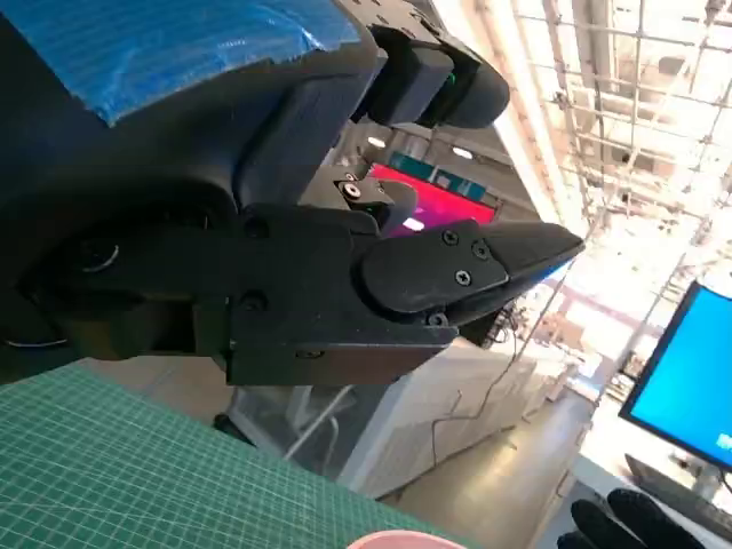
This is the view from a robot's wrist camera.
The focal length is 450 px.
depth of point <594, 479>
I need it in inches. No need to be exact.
36
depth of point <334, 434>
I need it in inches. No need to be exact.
59
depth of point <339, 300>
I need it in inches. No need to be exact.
3
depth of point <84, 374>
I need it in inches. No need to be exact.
16
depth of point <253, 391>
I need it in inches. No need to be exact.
66
